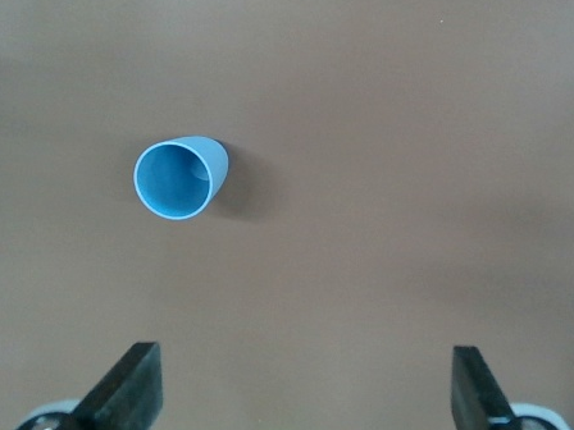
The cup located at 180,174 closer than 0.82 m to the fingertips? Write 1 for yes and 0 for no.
1

